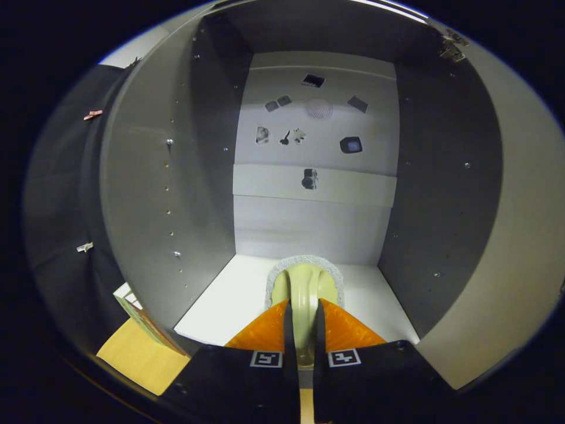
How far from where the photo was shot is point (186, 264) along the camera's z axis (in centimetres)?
25.4

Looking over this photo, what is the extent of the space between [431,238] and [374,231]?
0.185 metres

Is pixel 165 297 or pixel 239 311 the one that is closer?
pixel 165 297

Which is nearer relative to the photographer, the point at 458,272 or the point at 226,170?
the point at 458,272

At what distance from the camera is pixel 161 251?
0.662 ft

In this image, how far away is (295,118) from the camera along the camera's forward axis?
1.210 ft

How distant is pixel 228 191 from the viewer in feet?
1.312

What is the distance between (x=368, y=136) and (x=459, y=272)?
341 mm

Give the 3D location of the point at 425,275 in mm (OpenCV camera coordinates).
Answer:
(205, 106, 209)

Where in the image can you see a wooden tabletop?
(138, 356)

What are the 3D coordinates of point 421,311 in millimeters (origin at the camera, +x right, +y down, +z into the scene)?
(197, 166, 188)

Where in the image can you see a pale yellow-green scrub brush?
[305,285]

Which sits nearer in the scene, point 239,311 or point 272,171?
point 239,311

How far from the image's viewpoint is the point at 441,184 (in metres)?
0.194

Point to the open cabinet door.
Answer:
[524, 236]

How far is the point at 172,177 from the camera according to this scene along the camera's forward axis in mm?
219

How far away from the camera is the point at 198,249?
291mm

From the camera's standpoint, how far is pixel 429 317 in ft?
0.541

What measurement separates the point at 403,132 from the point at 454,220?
0.253 meters

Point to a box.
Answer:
[138, 312]

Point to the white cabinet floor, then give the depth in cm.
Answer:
(217,306), 25.7 cm

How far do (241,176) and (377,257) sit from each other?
0.385 m
